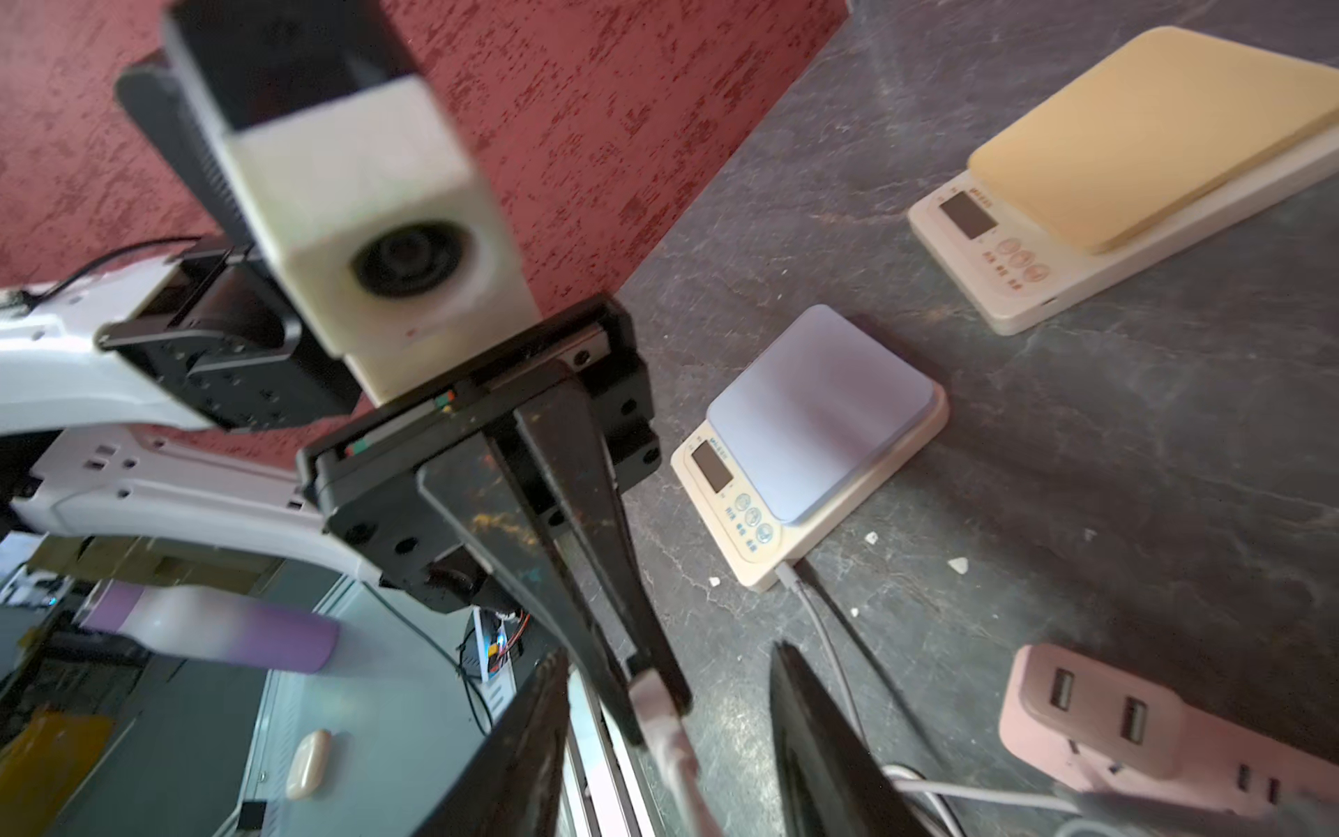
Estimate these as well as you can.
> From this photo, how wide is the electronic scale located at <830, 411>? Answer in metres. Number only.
0.171
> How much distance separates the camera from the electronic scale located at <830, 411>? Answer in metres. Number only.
0.317
